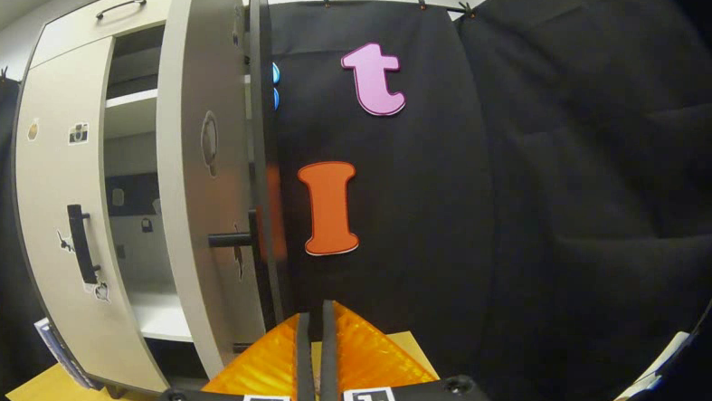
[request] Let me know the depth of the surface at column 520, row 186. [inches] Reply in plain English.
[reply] The estimated depth of the surface at column 520, row 186 from the camera is 15.3 in.
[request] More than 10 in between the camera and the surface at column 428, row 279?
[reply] yep
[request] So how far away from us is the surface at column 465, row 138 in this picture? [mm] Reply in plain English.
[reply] The surface at column 465, row 138 appears at a camera distance of 398 mm.
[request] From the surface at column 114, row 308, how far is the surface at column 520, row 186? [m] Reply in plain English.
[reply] The surface at column 520, row 186 lies at a distance from the surface at column 114, row 308 of about 0.508 m.
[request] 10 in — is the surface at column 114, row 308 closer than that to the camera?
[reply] yep
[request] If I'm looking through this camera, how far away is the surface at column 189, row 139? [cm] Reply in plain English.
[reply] The camera is separated from the surface at column 189, row 139 by 5.8 cm.
